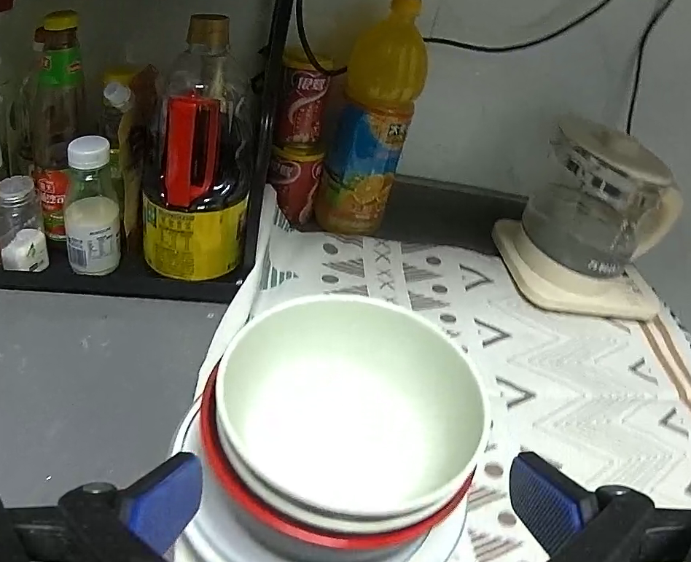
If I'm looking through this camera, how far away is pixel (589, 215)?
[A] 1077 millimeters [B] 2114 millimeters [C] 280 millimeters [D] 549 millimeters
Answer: D
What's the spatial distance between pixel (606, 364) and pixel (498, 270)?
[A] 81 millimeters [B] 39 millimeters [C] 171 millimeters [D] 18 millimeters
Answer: C
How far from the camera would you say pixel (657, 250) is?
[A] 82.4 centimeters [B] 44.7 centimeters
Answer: A
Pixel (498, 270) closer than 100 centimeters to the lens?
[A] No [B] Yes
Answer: B
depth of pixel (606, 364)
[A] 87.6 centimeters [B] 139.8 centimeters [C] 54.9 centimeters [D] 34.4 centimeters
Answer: C
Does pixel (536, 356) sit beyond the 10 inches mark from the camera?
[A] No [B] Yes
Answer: B
